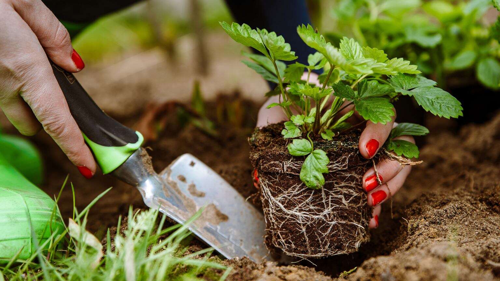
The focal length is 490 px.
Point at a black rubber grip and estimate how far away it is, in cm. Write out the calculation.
Position in the image: (92, 113)
Endpoints: (49, 59), (122, 145)
Apparent span = sqrt((122 - 49)**2 + (145 - 59)**2) = 113 px
Real span ~ 9.2 cm
Distance = focal length * real span / apparent span = 490 * 9.2 / 113 = 39.9 cm
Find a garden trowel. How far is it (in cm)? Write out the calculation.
Position in the image: (172, 183)
Endpoints: (50, 63), (266, 253)
Apparent span = sqrt((266 - 50)**2 + (253 - 63)**2) = 288 px
Real span ~ 24.9 cm
Distance = focal length * real span / apparent span = 490 * 24.9 / 288 = 42.4 cm
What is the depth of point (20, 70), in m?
0.35
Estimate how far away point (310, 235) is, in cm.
37.1
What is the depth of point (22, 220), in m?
0.36
